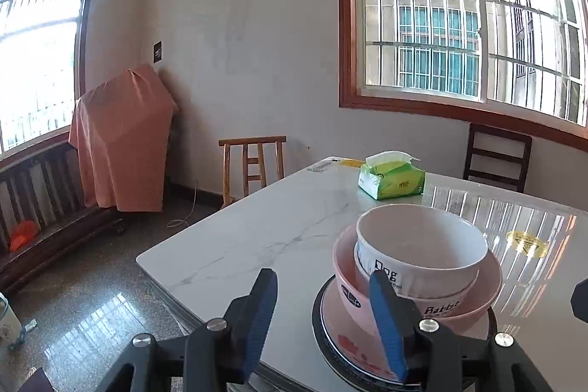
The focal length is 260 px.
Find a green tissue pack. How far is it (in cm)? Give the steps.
Location: (389, 173)
Endpoints: (358, 179), (421, 170)
Apparent span = √((421 - 358)² + (179 - 170)²) = 64 px
Real span ≈ 15.3 cm
Distance = focal length × real span / apparent span = 260 × 15.3 / 64 = 62.2 cm
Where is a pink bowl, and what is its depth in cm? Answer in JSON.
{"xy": [353, 286], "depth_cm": 17.7}
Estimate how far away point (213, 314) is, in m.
0.274
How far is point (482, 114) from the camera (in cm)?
103.4
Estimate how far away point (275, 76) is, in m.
1.444
